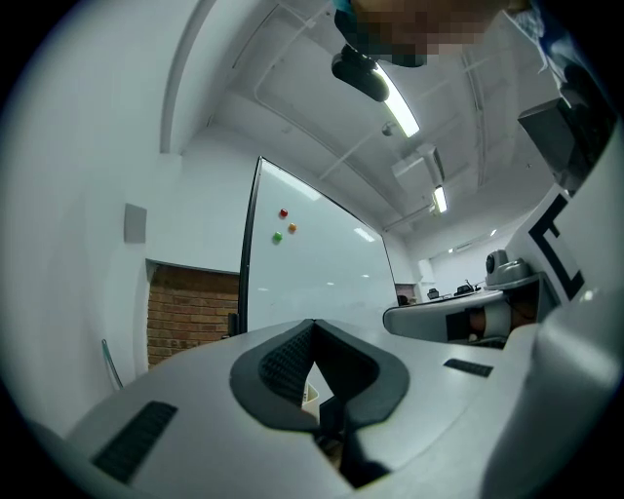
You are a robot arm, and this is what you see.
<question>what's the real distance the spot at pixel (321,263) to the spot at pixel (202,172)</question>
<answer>~129.8 cm</answer>
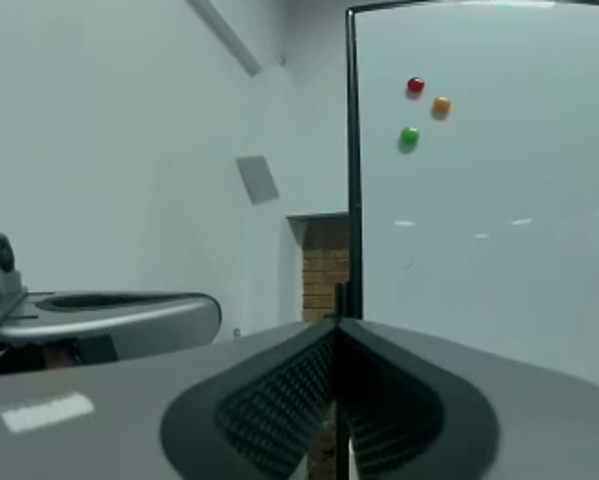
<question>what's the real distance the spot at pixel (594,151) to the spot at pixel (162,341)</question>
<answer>~57.5 cm</answer>
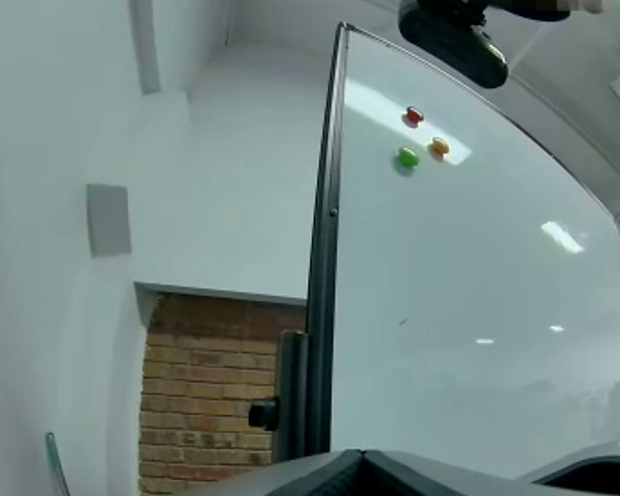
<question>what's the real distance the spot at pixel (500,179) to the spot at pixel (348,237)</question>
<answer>~32.9 cm</answer>
